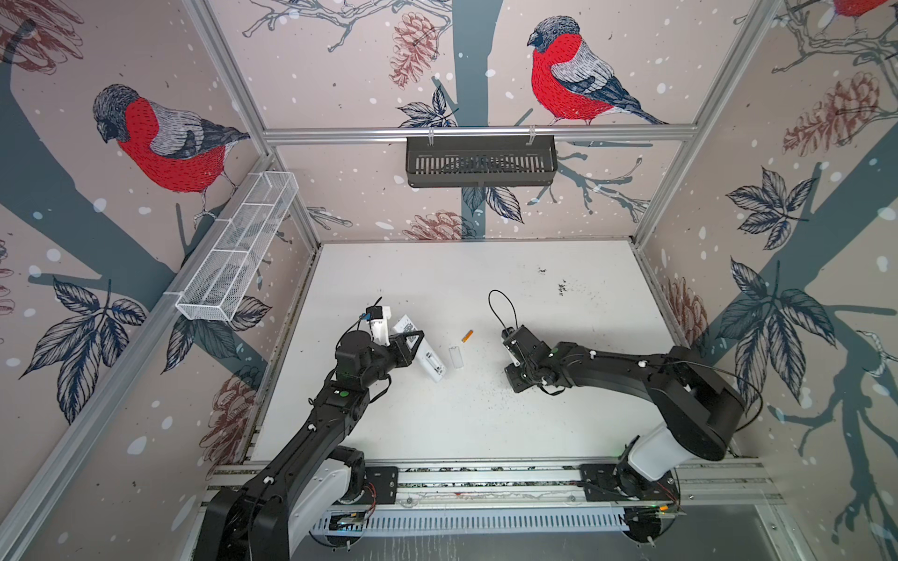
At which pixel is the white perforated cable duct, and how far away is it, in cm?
(476, 518), 71.2 cm
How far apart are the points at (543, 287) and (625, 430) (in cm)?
46.0
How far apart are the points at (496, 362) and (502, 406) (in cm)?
12.0
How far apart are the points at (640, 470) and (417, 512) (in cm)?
45.6
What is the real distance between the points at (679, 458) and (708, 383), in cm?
15.4
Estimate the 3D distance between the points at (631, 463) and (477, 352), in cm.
44.2
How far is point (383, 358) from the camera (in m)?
0.717
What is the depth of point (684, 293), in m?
1.022
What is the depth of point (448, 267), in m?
1.179
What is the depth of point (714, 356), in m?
0.909
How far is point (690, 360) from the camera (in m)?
0.482
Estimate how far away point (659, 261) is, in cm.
115.6
